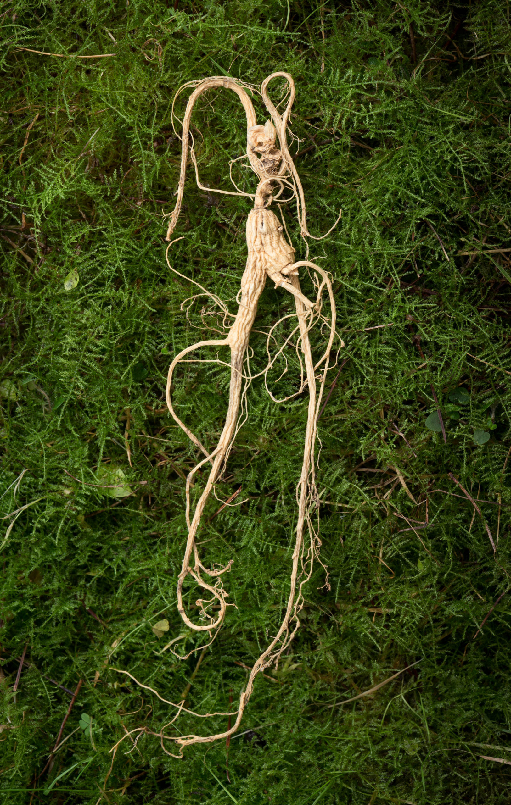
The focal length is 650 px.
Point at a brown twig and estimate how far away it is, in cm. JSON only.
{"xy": [64, 54], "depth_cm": 32.5}
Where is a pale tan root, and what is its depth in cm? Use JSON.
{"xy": [238, 338], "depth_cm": 30.9}
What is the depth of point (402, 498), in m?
0.321
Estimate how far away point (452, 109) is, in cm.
31.0
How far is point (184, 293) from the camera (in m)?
0.324
